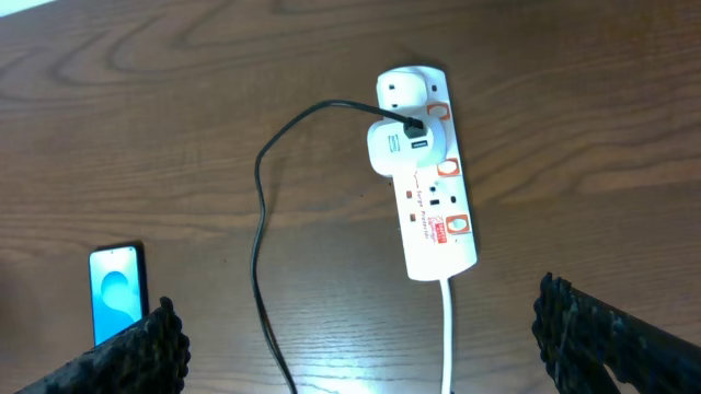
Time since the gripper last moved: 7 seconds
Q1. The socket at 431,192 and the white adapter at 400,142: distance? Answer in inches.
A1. 2.3 inches

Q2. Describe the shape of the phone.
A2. The phone is a thin, flat rectangle.

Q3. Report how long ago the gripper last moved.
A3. 7 seconds

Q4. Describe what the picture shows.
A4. A white power strip with plugs in it and a phone lie on a brown wooden table, with two black gripper fingers at the lower edges.

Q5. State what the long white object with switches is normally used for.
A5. Powering several electrical devices

